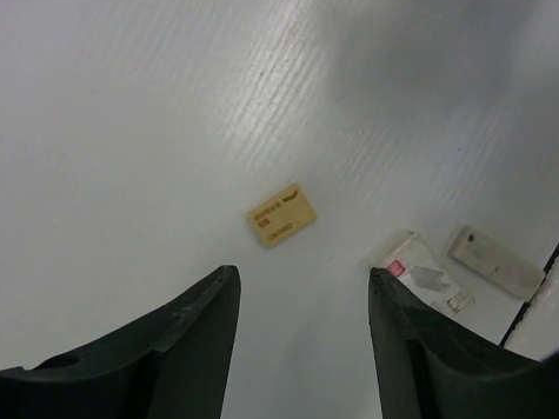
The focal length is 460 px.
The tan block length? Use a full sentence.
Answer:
Measured end to end, the tan block is approximately 0.033 metres.
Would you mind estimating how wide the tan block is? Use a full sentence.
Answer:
Width-wise, the tan block comes in at 0.023 metres.
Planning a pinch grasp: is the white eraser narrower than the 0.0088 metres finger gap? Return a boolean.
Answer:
False
